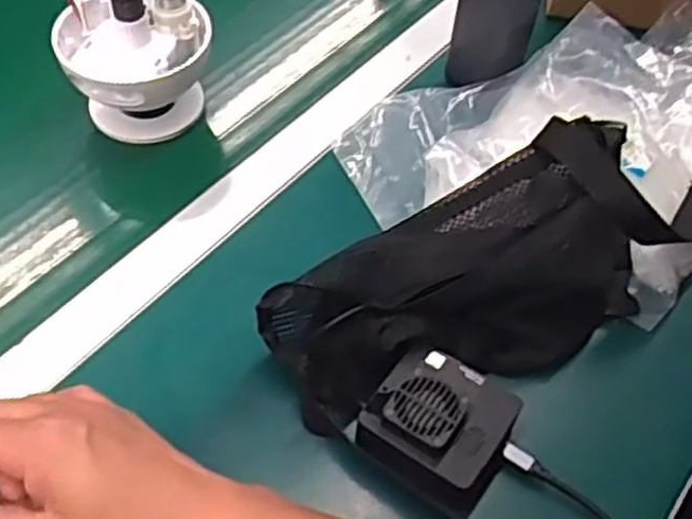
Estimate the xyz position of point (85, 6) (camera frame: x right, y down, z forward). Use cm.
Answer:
(-20.1, -19.4, 62.7)

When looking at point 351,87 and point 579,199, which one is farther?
point 351,87

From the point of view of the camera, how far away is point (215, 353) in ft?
1.74

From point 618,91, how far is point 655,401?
9.66 inches

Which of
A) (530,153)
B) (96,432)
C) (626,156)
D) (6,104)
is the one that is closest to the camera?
(96,432)

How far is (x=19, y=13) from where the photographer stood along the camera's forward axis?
2.714ft

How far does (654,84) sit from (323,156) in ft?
0.85

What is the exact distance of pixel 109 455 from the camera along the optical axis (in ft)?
1.17

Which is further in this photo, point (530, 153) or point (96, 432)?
point (530, 153)

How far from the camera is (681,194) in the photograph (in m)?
0.57

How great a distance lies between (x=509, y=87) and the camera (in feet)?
2.11

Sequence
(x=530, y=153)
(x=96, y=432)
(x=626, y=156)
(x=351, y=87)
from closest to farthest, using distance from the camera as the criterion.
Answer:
(x=96, y=432)
(x=530, y=153)
(x=626, y=156)
(x=351, y=87)

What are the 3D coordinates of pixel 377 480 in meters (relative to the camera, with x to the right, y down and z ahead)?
(0.019, 0.130, 0.481)

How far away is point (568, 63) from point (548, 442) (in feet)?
0.99

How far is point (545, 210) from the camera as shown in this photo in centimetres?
50.0

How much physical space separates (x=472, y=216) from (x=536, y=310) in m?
0.07

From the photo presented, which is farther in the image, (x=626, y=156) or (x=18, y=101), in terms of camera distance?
(x=18, y=101)

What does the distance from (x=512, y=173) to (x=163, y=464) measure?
0.29 metres

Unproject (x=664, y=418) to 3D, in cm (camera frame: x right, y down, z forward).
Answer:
(19.9, 9.9, 51.1)

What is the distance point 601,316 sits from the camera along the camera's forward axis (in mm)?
552

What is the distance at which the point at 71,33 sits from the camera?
616 millimetres

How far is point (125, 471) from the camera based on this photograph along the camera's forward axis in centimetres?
35.5

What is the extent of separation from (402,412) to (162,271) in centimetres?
20.7
